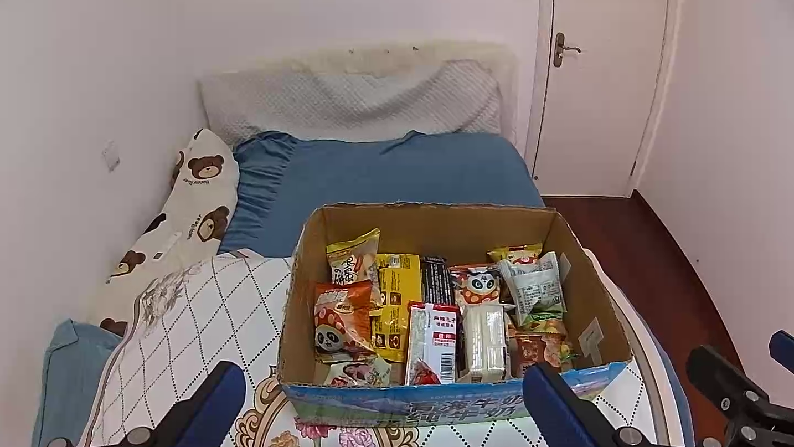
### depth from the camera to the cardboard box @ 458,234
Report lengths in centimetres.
44.2 centimetres from the camera.

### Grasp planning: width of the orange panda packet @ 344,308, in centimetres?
About 5.8 centimetres.

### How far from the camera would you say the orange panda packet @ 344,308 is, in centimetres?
Roughly 34.1 centimetres.

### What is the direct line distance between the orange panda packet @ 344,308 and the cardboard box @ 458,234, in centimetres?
approx 19.1 centimetres

